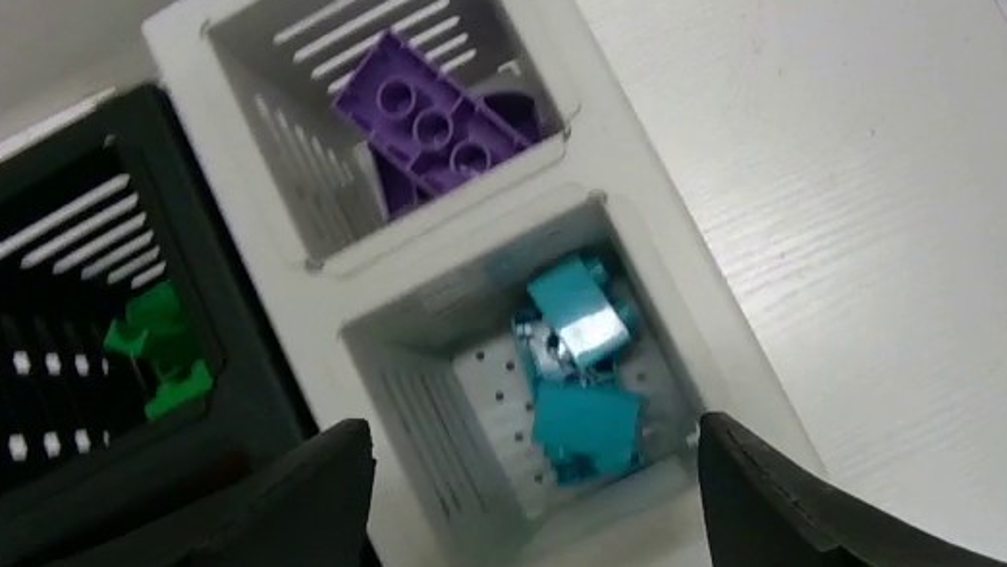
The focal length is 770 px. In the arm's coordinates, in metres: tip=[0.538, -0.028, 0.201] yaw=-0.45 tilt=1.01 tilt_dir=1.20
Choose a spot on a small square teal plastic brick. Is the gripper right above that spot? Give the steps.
Small square teal plastic brick: at (568, 294)
Where the gripper would land: (588, 433)
Gap right in the picture ~ -0.003 m
Gap up in the picture ~ 0.043 m
Picture right, in the arm's axes = (cos(yaw), sin(yaw)) = (cos(-0.45), sin(-0.45)) = (0.900, -0.435)
Picture up, in the arm's axes = (-sin(yaw), cos(yaw)) = (0.435, 0.900)
Move = gap right * picture right + gap up * picture up = -0.003 * (0.900, -0.435) + 0.043 * (0.435, 0.900) = (0.016, 0.040) m
Target = tip + move = (0.538, -0.028) + (0.016, 0.040) = (0.554, 0.012) m
Length of the move = sqrt(0.016**2 + 0.040**2) = 0.043 m
Lined up (within 0.02 m)? 0.043 >= 0.02, so no
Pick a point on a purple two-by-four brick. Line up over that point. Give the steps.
Purple two-by-four brick: at (435, 134)
Where the gripper would land: (588, 433)
Gap right in the picture ~ -0.045 m
Gap up in the picture ~ 0.095 m
Picture right, in the arm's axes = (cos(yaw), sin(yaw)) = (cos(-0.45), sin(-0.45)) = (0.900, -0.435)
Picture up, in the arm's axes = (-sin(yaw), cos(yaw)) = (0.435, 0.900)
Move = gap right * picture right + gap up * picture up = -0.045 * (0.900, -0.435) + 0.095 * (0.435, 0.900) = (0.001, 0.105) m
Target = tip + move = (0.538, -0.028) + (0.001, 0.105) = (0.539, 0.077) m
Length of the move = sqrt(0.001**2 + 0.105**2) = 0.105 m
Already lined up (within 0.02 m)? 0.105 >= 0.02, so no
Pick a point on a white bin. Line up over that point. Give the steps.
White bin: at (388, 313)
Where the gripper would land: (588, 433)
Gap right in the picture ~ -0.046 m
Gap up in the picture ~ 0.032 m
Picture right, in the arm's axes = (cos(yaw), sin(yaw)) = (cos(-0.45), sin(-0.45)) = (0.900, -0.435)
Picture up, in the arm's axes = (-sin(yaw), cos(yaw)) = (0.435, 0.900)
Move = gap right * picture right + gap up * picture up = -0.046 * (0.900, -0.435) + 0.032 * (0.435, 0.900) = (-0.027, 0.049) m
Target = tip + move = (0.538, -0.028) + (-0.027, 0.049) = (0.511, 0.021) m
Length of the move = sqrt((-0.027)**2 + 0.049**2) = 0.056 m
Already lined up (within 0.02 m)? 0.056 >= 0.02, so no
